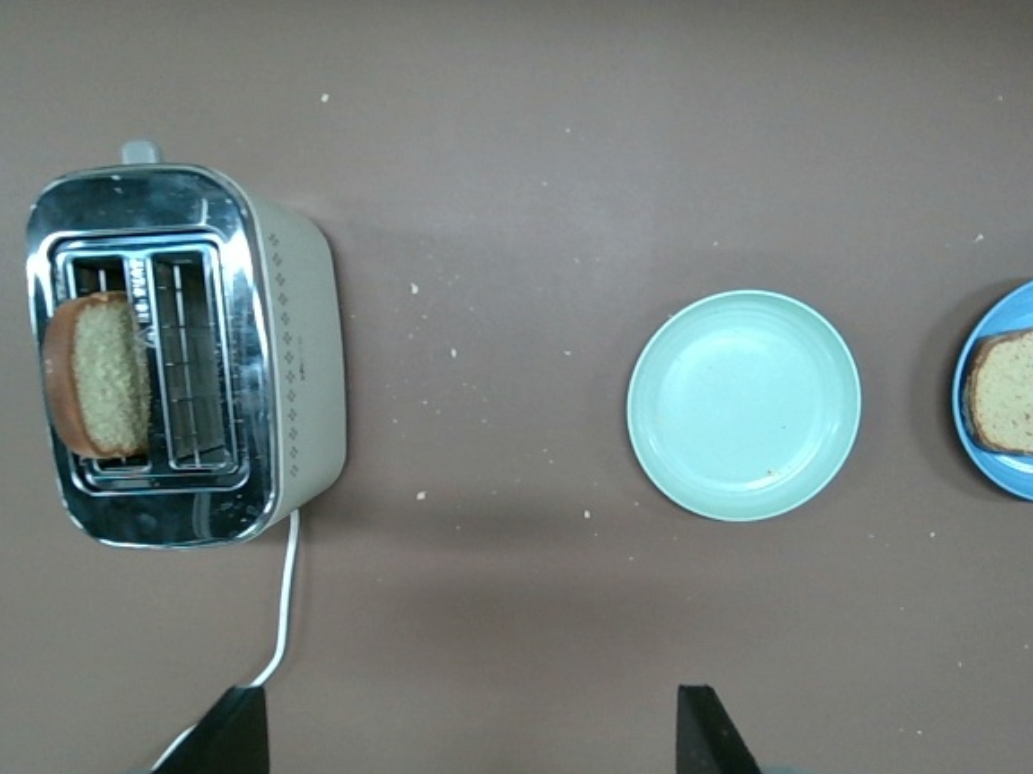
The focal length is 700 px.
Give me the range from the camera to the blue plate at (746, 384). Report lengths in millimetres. About 606 mm.
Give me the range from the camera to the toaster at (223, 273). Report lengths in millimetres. About 436 mm.
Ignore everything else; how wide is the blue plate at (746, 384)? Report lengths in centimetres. Something like 19.7 cm.
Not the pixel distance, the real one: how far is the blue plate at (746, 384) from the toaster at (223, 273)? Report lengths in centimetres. I get 42.5 cm.
